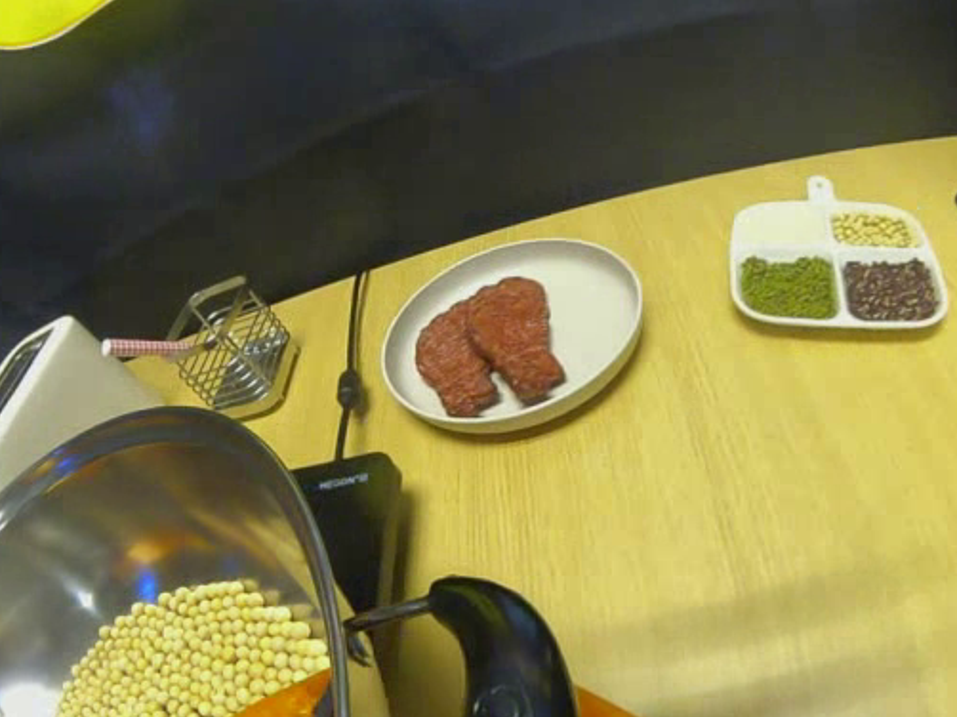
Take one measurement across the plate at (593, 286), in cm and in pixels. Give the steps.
Actual size ≈ 21.2 cm
Opposite edges: (384, 377), (641, 297)
Size in the image = √((641 − 384)² + (377 − 297)²) = 269 px
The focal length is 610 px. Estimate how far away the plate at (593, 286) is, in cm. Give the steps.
Depth = focal length × actual size ÷ size in the image = 610 × 21.2 ÷ 269 = 48.1 cm
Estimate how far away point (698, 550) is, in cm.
30.4
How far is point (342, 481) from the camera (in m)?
0.368
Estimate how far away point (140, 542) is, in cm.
22.7
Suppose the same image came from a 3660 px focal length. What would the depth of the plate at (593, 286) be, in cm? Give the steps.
Depth = focal length × actual size ÷ size in the image = 3660 × 21.2 ÷ 269 = 288.4 cm
